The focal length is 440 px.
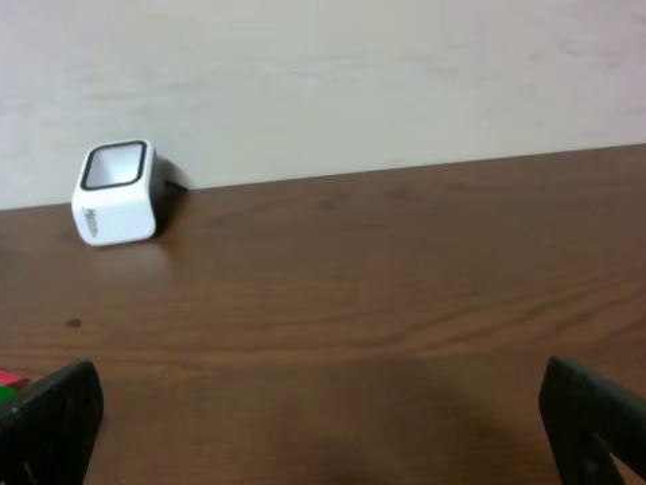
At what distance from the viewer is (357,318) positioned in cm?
36.0

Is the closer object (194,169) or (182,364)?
(182,364)

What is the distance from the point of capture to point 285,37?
509 millimetres

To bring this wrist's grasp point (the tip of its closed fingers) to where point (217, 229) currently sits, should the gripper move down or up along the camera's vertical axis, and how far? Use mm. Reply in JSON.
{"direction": "up", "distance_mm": 50}

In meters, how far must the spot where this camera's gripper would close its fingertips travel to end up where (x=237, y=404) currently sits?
0.223

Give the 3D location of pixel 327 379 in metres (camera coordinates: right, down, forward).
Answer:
(0.003, 0.096, 0.309)

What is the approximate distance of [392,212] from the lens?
19.99 inches

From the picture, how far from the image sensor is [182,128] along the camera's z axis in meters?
0.567

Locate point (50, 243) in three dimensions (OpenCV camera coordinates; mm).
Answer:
(-337, 1, 530)

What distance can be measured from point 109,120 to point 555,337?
1.821 ft

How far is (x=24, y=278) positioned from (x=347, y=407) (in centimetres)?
39.1

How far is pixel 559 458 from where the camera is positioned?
0.298ft

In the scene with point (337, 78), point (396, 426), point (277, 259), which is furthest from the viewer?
point (337, 78)

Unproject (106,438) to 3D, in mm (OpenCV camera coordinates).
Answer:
(-143, 129, 284)

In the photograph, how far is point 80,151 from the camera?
1.906 ft

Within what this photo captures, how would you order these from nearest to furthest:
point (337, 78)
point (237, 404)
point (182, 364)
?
point (237, 404)
point (182, 364)
point (337, 78)

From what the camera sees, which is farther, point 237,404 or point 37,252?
point 37,252

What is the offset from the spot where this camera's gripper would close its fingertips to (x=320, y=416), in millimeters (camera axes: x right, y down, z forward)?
(0, 79, 188)

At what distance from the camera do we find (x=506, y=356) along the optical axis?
12.21 inches

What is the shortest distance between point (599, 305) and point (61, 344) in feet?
1.458

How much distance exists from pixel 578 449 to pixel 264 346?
27.8 cm

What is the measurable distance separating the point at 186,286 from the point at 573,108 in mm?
520

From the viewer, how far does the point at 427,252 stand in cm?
43.0

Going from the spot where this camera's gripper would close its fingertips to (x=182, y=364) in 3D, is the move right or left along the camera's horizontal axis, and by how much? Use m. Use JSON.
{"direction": "left", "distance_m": 0.107}

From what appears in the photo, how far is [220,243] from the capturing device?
487 millimetres

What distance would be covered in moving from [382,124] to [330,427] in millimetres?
403

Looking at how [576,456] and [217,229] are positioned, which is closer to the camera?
[576,456]
